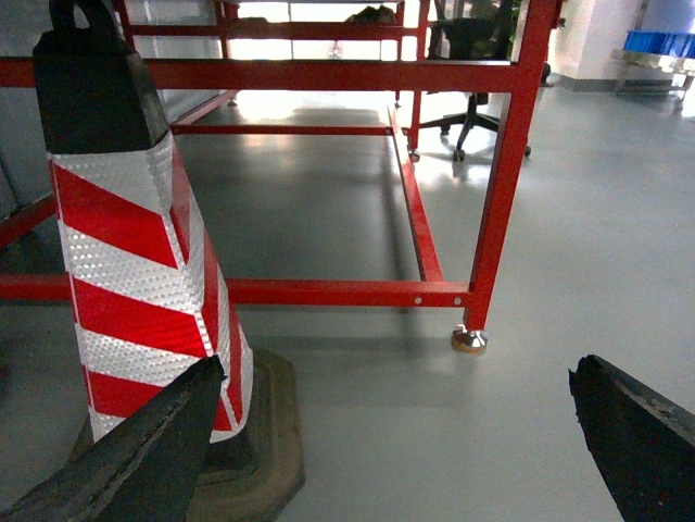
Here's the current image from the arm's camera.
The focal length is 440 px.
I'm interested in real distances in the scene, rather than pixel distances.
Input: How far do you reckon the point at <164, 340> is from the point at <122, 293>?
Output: 8.0 cm
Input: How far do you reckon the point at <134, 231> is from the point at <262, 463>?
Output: 41.4 cm
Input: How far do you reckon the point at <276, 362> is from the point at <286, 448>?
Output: 19.8 cm
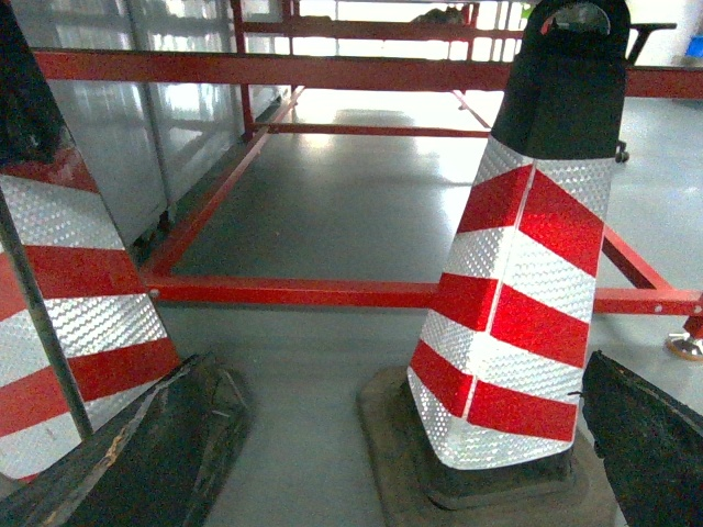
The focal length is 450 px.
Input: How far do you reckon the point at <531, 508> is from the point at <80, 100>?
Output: 113.4 cm
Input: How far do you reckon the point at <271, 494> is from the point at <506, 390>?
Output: 39.2 cm
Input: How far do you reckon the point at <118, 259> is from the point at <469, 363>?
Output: 44.9 cm
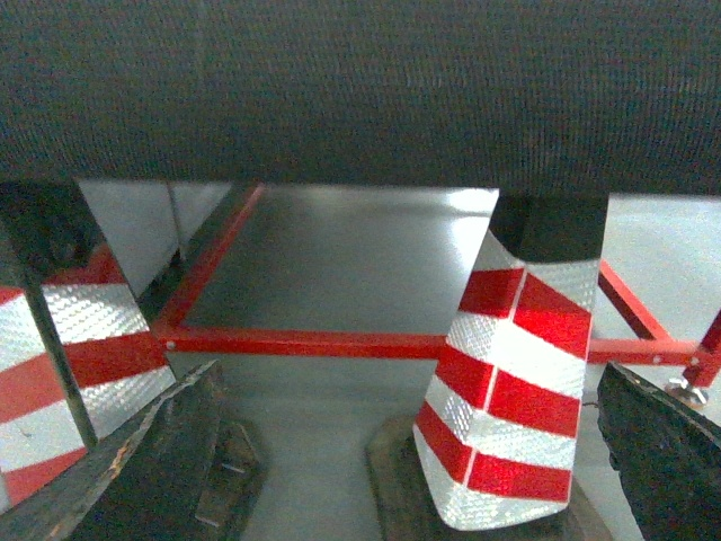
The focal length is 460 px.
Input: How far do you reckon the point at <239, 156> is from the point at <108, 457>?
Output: 8.7 cm
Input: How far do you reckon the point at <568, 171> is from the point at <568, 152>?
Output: 0.6 cm
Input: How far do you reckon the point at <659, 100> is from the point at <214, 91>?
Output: 11.6 cm
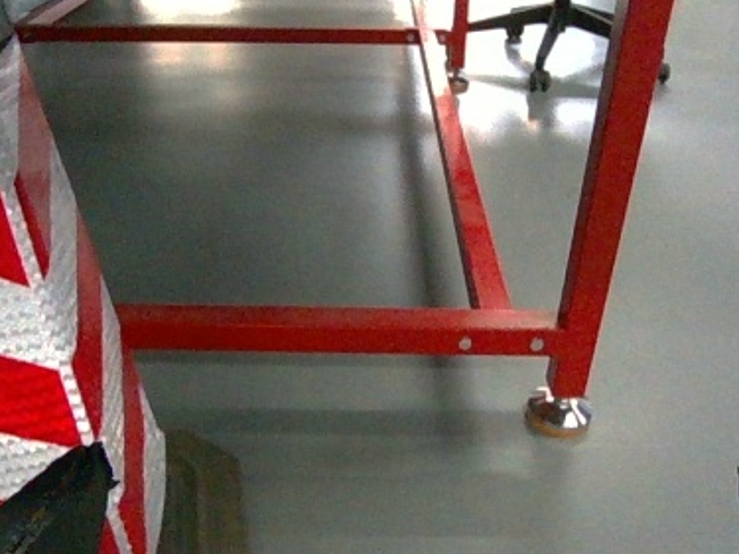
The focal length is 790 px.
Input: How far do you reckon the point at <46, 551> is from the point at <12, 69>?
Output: 50.5 cm
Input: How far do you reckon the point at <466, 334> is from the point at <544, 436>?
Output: 17.6 cm
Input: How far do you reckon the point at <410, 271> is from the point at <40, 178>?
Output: 81.2 cm
